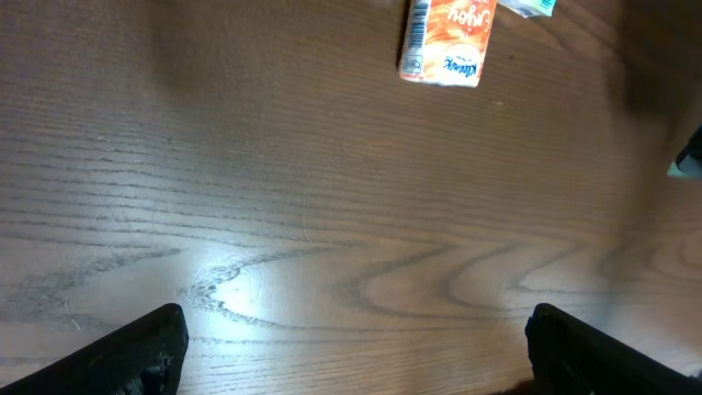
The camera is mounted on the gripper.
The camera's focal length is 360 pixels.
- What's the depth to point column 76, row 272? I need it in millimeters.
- About 210 millimeters
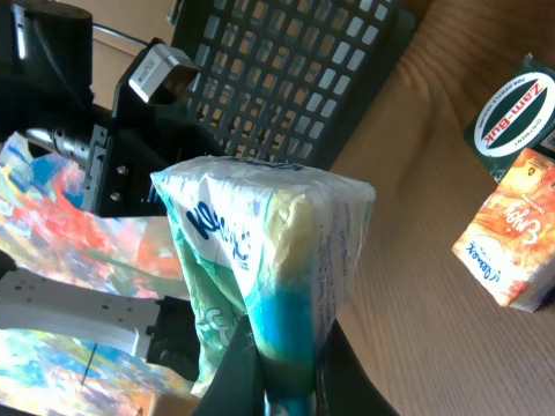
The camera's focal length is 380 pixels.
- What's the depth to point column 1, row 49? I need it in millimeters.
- About 295 millimeters
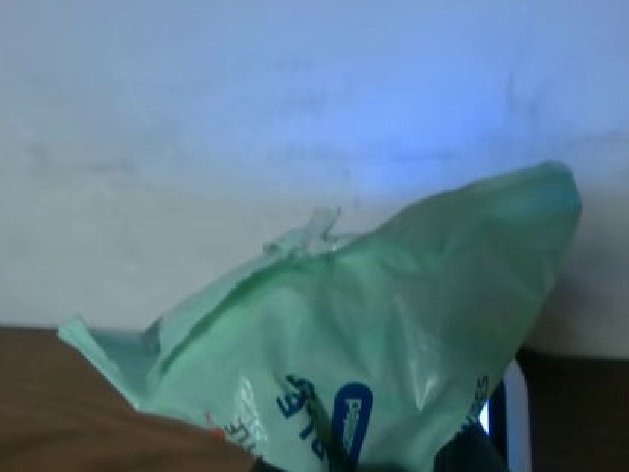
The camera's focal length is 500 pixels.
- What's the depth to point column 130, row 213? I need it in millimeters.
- About 261 millimeters
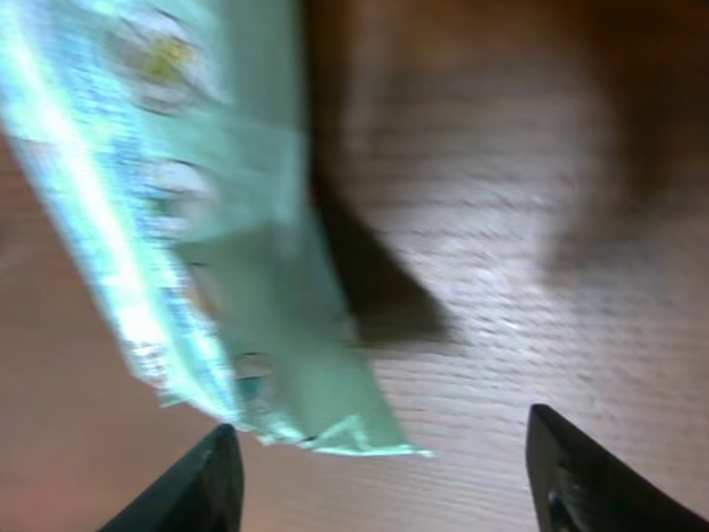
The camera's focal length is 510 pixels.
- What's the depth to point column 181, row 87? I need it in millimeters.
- About 65 millimeters
